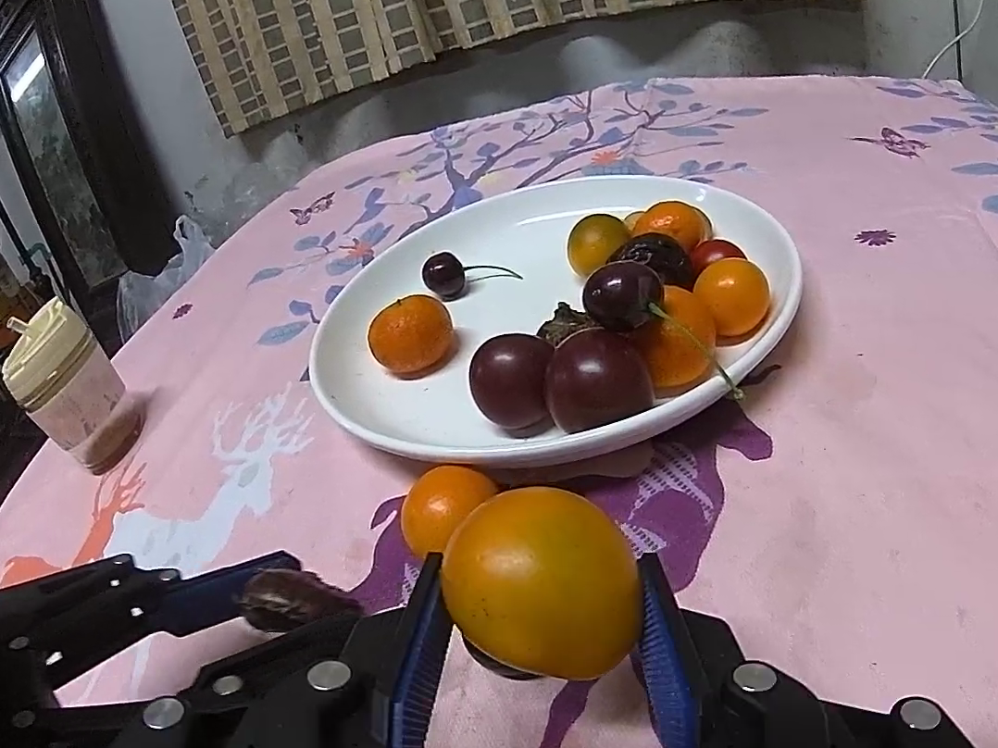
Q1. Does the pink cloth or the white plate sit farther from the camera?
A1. The white plate.

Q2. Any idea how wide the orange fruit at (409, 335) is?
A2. ~44mm.

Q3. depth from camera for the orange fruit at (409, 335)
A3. ~275mm.

